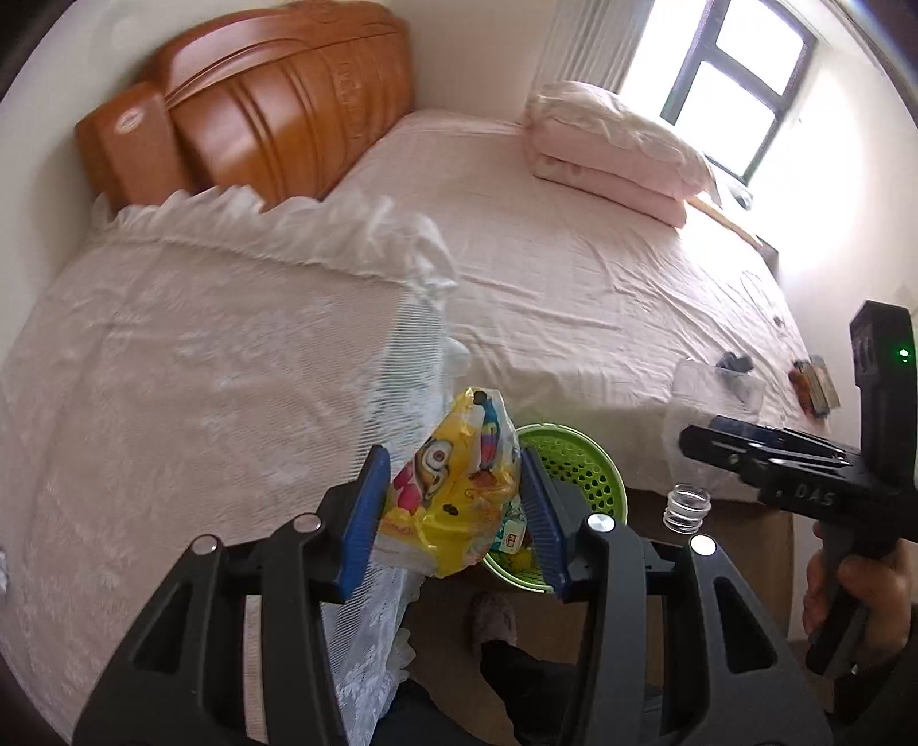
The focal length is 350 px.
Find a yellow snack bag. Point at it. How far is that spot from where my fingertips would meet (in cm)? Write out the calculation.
Where the fingertips would meet: at (452, 466), depth: about 13.1 cm
Yellow snack bag: at (444, 501), depth: about 10.7 cm
Ahead = object depth - fingertip depth = 10.7 - 13.1 = -2.4 cm
Right of the fingertips: about -0.2 cm
Down from the fingertips: about 0.5 cm
Total distance = sqrt(ahead^2 + right^2 + down^2) = sqrt((-2.4)^2 + (-0.2)^2 + 0.5^2) = 2.5 cm
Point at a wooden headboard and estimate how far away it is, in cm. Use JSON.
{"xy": [272, 99], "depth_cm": 50.0}
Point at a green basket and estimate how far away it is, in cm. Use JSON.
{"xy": [572, 457], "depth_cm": 58.8}
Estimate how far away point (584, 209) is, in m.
1.010
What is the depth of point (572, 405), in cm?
62.1
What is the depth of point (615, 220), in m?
1.020
